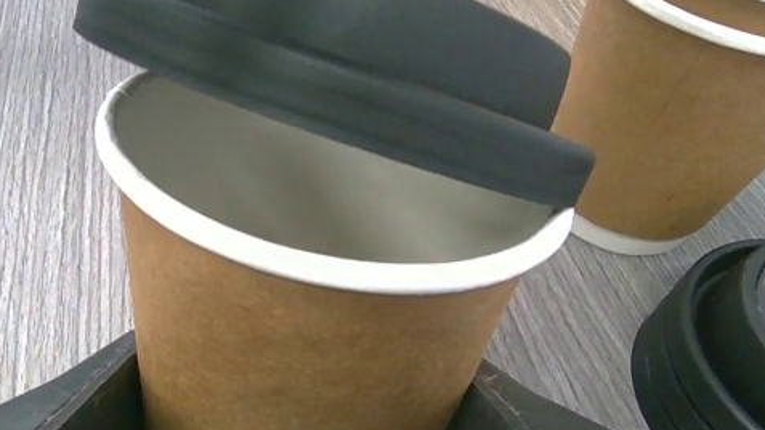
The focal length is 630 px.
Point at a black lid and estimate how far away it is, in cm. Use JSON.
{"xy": [406, 121], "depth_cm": 6.6}
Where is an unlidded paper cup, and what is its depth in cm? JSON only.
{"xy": [692, 89], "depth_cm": 17.0}
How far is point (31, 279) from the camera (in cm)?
20.6
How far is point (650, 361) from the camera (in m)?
0.19
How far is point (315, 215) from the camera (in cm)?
11.9
